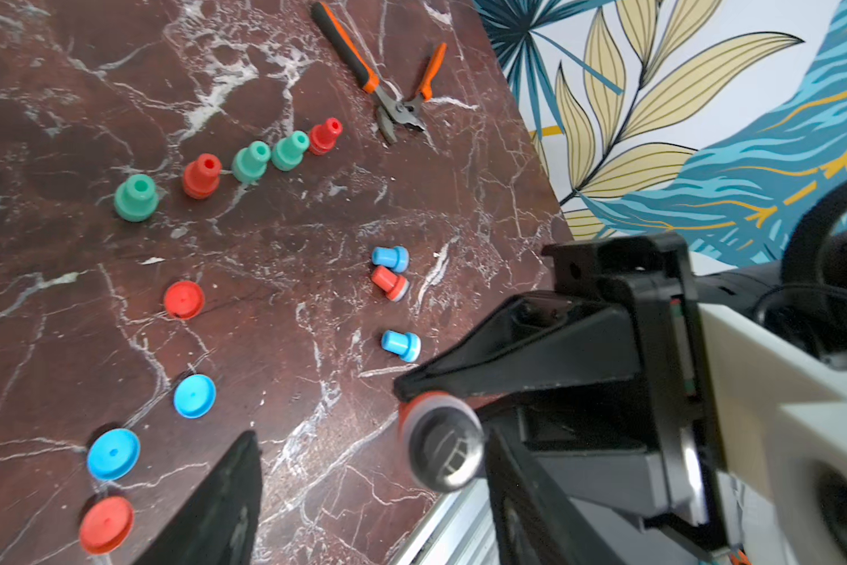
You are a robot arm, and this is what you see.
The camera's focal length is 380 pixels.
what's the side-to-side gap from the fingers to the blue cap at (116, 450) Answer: Left: 163mm.
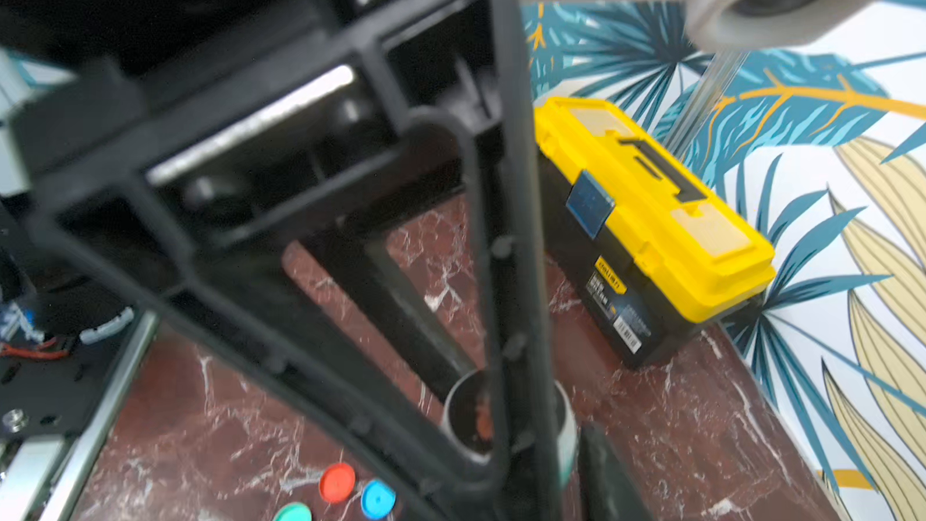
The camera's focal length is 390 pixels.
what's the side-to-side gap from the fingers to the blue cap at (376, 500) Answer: Left: 120mm.
